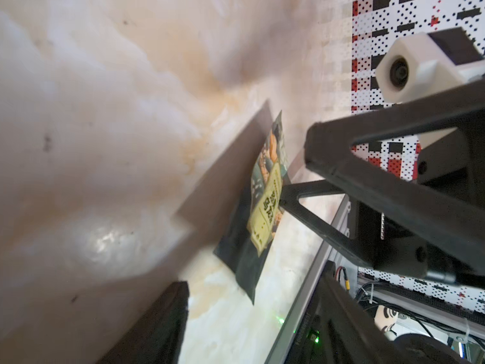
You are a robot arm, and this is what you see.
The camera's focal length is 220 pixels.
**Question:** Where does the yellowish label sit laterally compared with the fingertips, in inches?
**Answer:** right 0.3

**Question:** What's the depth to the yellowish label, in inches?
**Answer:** 5.6

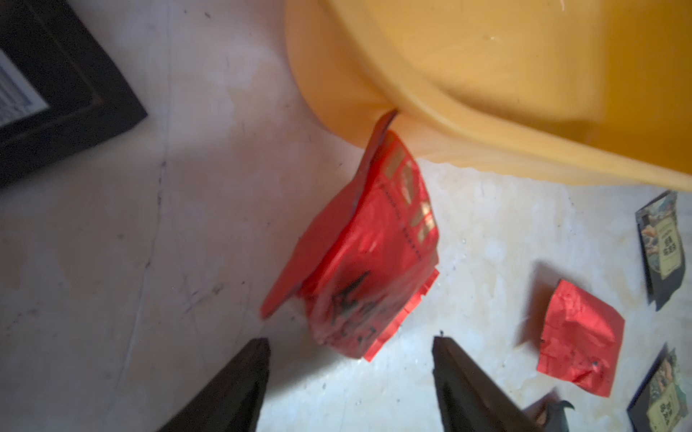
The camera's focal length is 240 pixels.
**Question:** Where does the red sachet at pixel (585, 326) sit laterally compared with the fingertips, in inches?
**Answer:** right 6.1

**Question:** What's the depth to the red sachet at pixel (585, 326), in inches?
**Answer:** 6.2

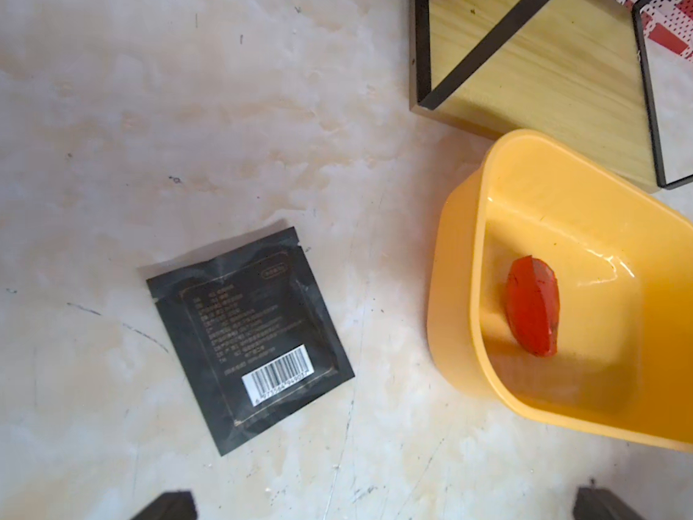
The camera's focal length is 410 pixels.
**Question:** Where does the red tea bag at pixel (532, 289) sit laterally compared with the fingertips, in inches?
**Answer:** right 3.7

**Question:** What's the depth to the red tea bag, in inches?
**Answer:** 9.9

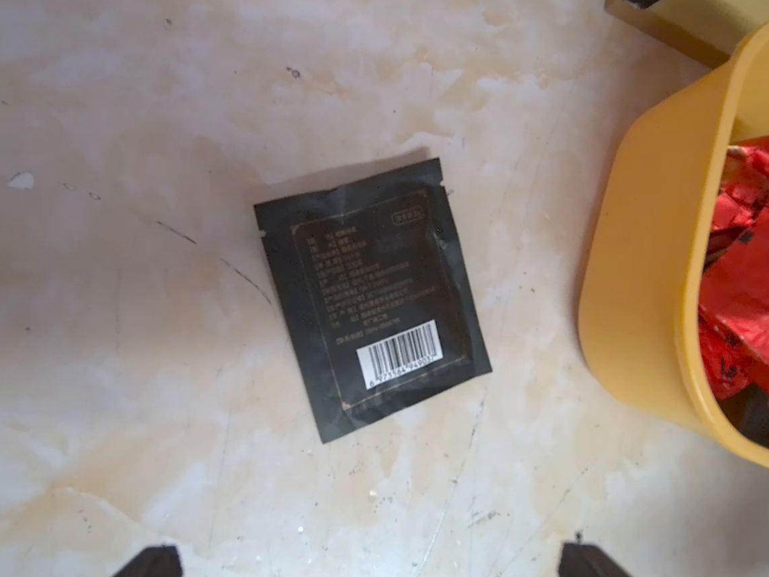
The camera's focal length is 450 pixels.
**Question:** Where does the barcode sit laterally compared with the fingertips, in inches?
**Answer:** right 0.6

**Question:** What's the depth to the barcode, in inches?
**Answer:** 7.2

